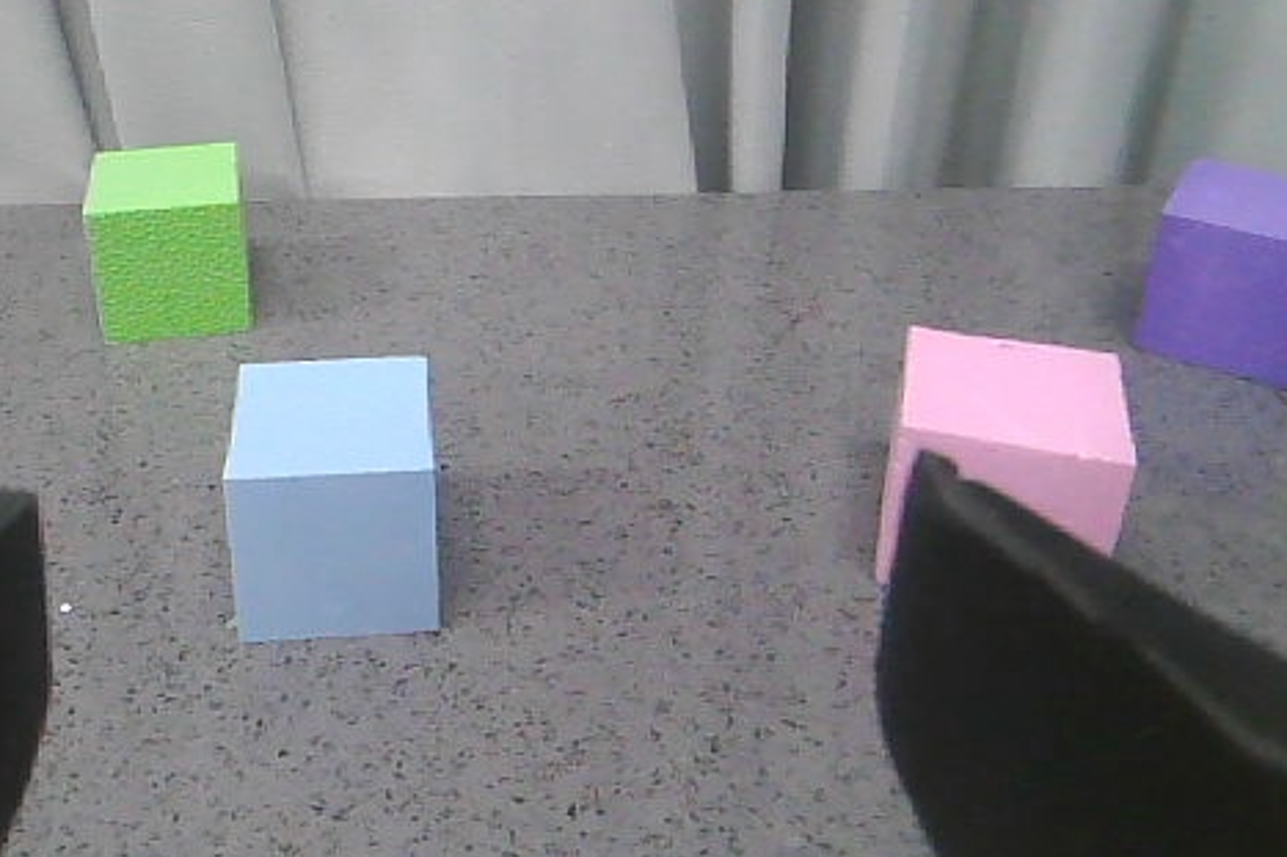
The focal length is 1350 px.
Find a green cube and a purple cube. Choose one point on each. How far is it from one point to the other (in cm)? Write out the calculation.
Green cube: at (161, 208), depth ~ 53.3 cm
Purple cube: at (1244, 271), depth ~ 50.0 cm
Offset in the image plane ~ 40.7 cm
Depth offset = 53.3 - 50.0 = 3.3 cm
Straight-line distance = sqrt(offset in the image plane**2 + depth offset**2) = sqrt(40.7**2 + 3.3**2) = 40.8 cm
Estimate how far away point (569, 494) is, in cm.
46.4
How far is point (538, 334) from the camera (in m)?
0.56
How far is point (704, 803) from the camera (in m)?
0.35
